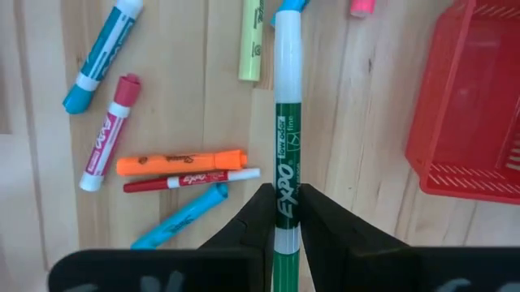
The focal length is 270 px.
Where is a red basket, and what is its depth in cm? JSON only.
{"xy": [463, 149], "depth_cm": 24.3}
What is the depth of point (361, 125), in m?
0.244
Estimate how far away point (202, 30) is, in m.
0.233
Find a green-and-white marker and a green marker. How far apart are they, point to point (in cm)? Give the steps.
Green-and-white marker: at (288, 35), depth ≈ 8.9 cm
Green marker: at (253, 19), depth ≈ 21.4 cm
Difference in the image plane ≈ 6.8 cm
Depth difference = 21.4 − 8.9 = 12.5 cm
Total distance = √(difference in the image plane² + depth difference²) = √(6.8² + 12.5²) = 14.2 cm
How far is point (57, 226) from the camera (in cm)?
28.2
